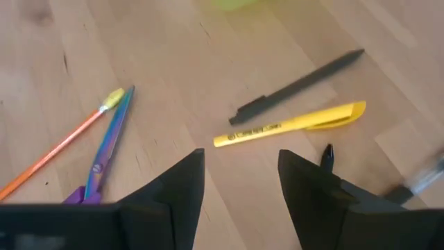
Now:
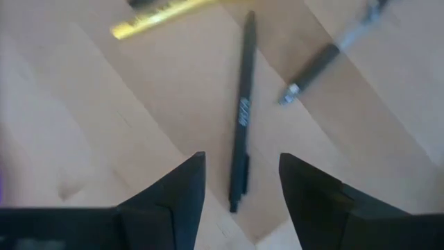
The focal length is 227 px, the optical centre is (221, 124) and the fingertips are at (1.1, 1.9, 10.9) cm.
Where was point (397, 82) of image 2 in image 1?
out of view
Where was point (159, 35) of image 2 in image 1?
[248, 149]
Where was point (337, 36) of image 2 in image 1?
[409, 178]
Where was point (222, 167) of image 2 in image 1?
out of view
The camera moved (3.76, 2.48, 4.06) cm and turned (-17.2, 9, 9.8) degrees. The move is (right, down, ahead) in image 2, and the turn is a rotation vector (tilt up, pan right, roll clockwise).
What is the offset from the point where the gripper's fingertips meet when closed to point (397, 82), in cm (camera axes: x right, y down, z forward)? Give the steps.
Same point in image 1: out of view, so can't triangulate
Depth by eye ≈ 16.8 cm
Right of the camera ≈ 13.2 cm
Down from the camera ≈ -3.1 cm
Offset = (right, down, depth) − fingertips = (13.2, -3.1, 16.8) − (1.1, 1.9, 10.9) = (12.1, -5.0, 5.9) cm
Between the fingers? no
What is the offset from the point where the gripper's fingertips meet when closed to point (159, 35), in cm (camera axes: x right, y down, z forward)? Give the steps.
Same point in image 1: (248, 149)
Lens distortion: small
Without the rotation = (248, 149) rotated by (17.2, -9, -9.8) degrees = (210, 79)
Disparity in x = 210 − 159 = 51 px
Pixels from centre = 210 − 221 = -11 px
Depth = (focal length × move right − pixels from centre × move ahead) / disparity = (227 × 3.76 − (-11) × 4.06) / 51 = (853.52 − (-44.66)) / 51 = 898.18 / 51 = 17.6 cm
Right of the camera = (x − centre x) × depth / focal length = (159 − 221) × 17.6 / 227 = -4.8 cm
Down from the camera = (y − centre y) × depth / focal length = (35 − 124) × 17.6 / 227 = -6.9 cm
Offset = (right, down, depth) − fingertips = (-4.8, -6.9, 17.6) − (1.1, 1.9, 10.9) = (-5.9, -8.8, 6.7) cm
Between the fingers? no
